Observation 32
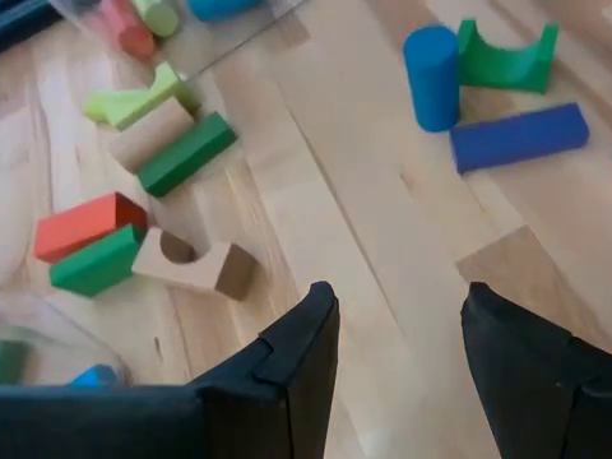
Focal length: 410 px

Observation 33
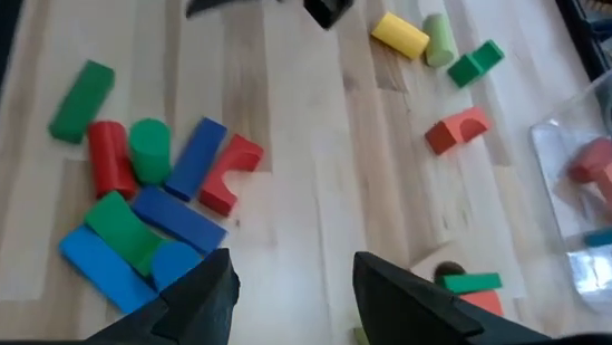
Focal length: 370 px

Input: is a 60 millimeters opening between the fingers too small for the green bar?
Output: No.
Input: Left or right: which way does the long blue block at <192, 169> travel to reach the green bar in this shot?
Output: Left.
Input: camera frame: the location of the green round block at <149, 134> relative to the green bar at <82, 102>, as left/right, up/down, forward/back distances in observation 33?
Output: Right: 70 millimeters, down: 35 millimeters, back: 44 millimeters.
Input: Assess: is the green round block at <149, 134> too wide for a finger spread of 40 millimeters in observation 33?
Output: No.
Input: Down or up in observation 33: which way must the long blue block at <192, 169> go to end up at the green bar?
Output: Up.
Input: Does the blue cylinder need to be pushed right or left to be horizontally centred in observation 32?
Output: Left.
